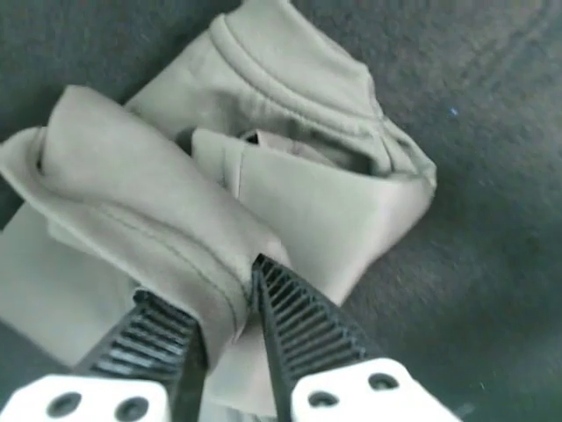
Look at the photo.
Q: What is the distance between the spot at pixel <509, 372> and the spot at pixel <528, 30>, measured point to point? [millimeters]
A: That's roughly 150 millimeters.
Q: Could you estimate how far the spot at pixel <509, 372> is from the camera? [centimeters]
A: Maybe 18.7 centimeters.
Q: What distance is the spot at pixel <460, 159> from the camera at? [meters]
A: 0.167 meters or so.
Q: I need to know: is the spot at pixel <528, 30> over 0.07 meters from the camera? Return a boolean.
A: true
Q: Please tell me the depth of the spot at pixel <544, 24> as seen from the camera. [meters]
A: I'd say 0.154 meters.
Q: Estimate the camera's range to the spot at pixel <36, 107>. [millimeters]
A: Somewhere near 167 millimeters.
